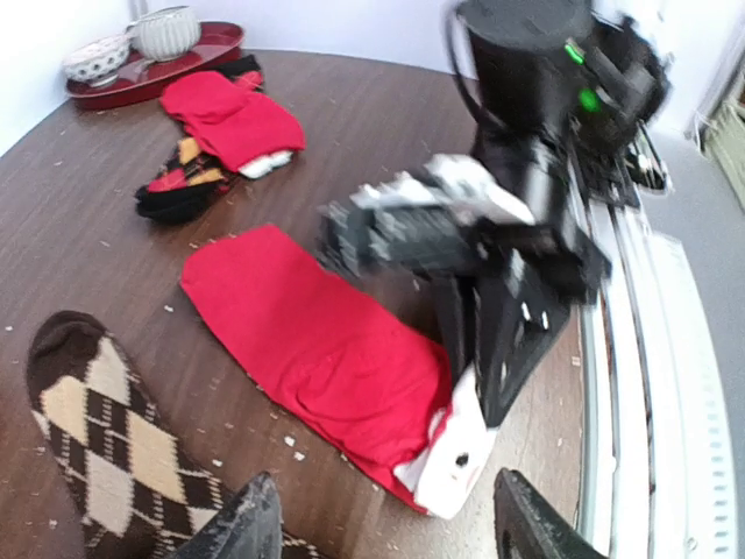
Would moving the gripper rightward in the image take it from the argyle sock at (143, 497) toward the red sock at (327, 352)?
yes

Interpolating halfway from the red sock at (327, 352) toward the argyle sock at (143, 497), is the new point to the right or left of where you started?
left

